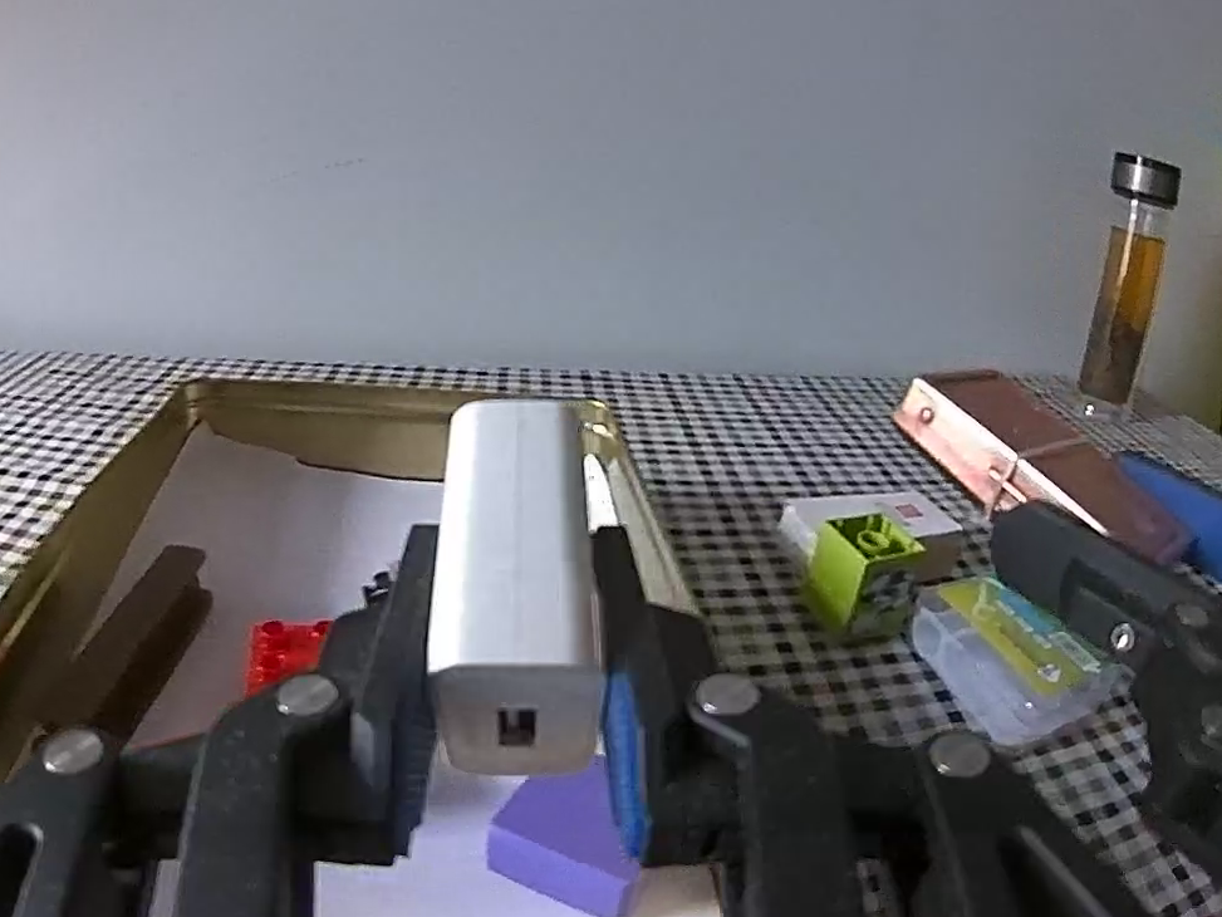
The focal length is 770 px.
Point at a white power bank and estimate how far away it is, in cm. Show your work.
Location: (514, 563)
Endpoints: (433, 588), (595, 588)
Size in pixels = 595 - 433 = 162 px
Real size: about 2.0 cm
Distance from the camera = focal length * real size / size in pixels = 770 * 2.0 / 162 = 9.5 cm
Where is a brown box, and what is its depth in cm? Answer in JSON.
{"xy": [1017, 446], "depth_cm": 13.2}
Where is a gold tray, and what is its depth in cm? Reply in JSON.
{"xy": [35, 603], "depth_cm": 18.9}
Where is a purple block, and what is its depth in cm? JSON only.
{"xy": [559, 846], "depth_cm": 14.8}
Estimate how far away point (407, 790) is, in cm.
7.1
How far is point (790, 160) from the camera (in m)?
0.505
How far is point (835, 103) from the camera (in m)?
0.493
